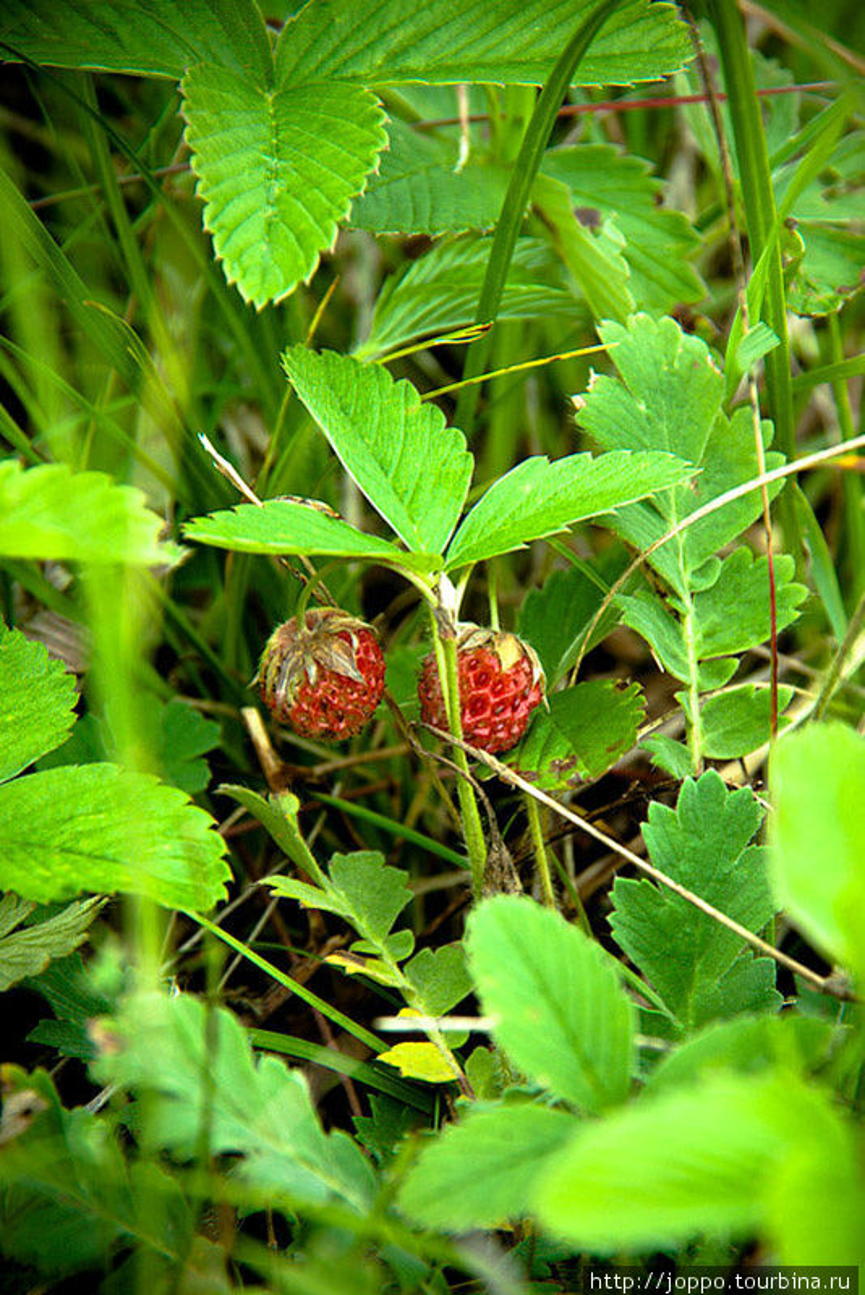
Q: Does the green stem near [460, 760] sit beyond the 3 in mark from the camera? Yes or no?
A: Yes
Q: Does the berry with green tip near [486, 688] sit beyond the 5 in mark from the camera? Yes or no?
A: Yes
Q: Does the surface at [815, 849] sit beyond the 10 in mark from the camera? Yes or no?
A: No
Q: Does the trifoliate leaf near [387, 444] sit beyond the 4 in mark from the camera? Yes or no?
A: Yes
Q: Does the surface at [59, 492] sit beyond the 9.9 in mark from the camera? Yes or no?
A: No
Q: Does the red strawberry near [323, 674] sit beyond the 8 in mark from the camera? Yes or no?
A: No
